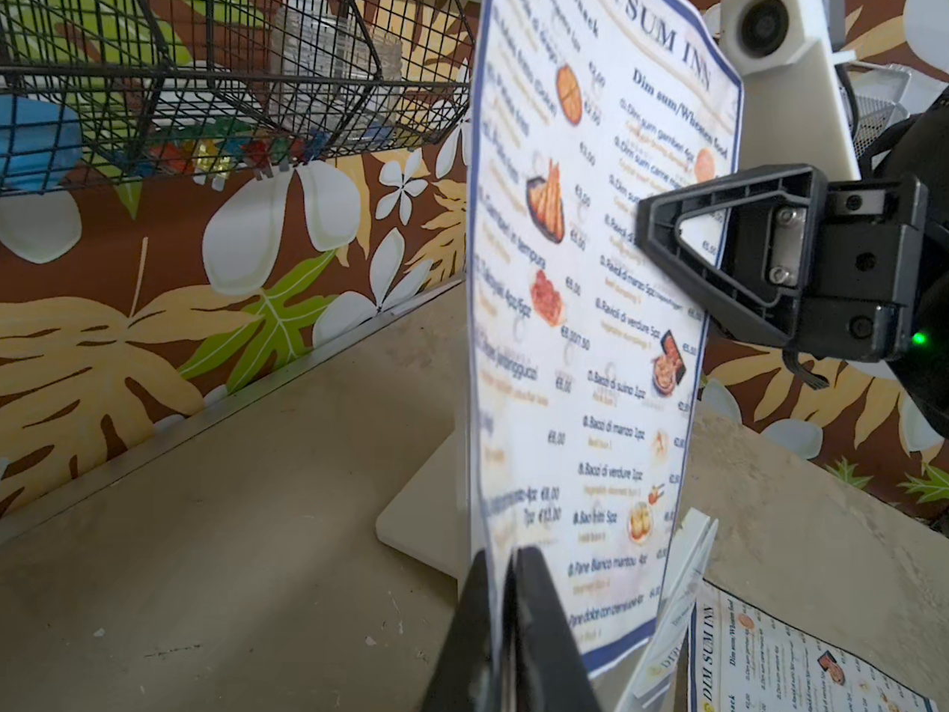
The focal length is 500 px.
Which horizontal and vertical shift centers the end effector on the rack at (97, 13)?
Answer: 238 mm left; 91 mm up
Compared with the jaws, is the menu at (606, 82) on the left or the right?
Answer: right
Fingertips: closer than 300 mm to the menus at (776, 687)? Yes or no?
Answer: no
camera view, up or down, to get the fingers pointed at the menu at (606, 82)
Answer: up
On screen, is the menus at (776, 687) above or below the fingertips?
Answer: below
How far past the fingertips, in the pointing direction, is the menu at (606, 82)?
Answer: 94 mm
